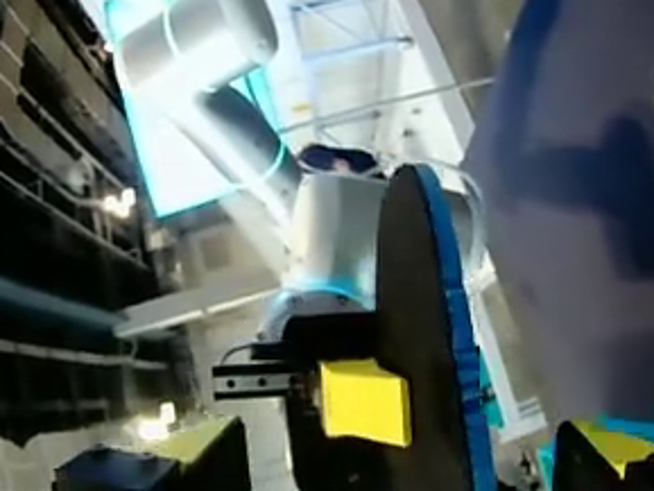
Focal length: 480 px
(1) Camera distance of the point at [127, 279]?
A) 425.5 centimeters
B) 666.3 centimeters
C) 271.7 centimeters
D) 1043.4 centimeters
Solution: B
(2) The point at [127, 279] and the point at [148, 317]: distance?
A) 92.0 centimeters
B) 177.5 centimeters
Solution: A
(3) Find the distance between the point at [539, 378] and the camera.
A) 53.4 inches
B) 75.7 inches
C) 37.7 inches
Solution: C
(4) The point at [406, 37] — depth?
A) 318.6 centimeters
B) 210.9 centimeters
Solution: A
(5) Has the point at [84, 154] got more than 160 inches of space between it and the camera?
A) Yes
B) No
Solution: A
